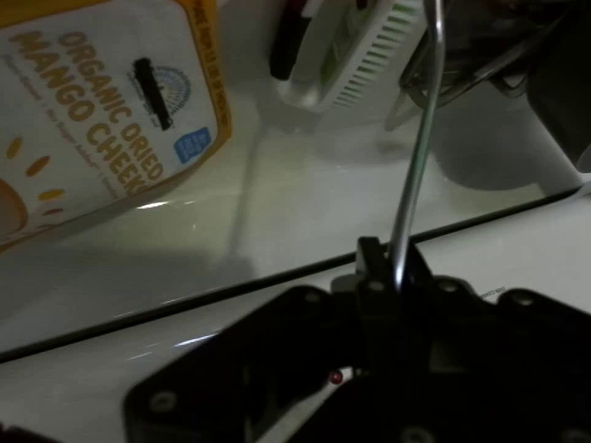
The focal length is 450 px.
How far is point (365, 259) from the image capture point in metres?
0.149

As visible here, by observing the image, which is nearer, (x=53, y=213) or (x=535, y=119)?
(x=53, y=213)

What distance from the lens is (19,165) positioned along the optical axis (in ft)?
0.616

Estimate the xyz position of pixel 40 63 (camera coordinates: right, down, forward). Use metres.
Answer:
(-0.096, -0.060, 0.172)

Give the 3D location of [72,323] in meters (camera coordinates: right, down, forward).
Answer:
(-0.159, 0.073, 0.326)

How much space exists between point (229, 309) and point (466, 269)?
184mm

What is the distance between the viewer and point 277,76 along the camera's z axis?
279 millimetres

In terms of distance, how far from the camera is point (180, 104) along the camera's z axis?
22.0 cm

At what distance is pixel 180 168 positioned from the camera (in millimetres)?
251

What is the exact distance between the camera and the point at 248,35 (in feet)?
0.860

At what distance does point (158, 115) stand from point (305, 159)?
0.189 meters

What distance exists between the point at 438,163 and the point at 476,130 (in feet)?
0.198

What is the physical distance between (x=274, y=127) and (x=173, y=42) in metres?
0.165

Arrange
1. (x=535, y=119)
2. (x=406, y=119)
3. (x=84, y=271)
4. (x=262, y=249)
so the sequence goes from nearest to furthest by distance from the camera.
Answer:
1. (x=84, y=271)
2. (x=262, y=249)
3. (x=406, y=119)
4. (x=535, y=119)

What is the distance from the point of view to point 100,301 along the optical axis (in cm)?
33.2

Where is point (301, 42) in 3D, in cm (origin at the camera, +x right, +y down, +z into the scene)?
(0.3, -10.3, 26.1)

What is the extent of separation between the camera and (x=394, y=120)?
0.410m

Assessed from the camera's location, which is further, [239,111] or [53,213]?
[239,111]

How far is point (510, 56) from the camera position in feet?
1.101

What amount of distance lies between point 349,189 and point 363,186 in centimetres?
1.5

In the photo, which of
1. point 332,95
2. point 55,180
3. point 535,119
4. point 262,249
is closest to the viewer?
point 55,180

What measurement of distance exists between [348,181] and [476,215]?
13.3cm
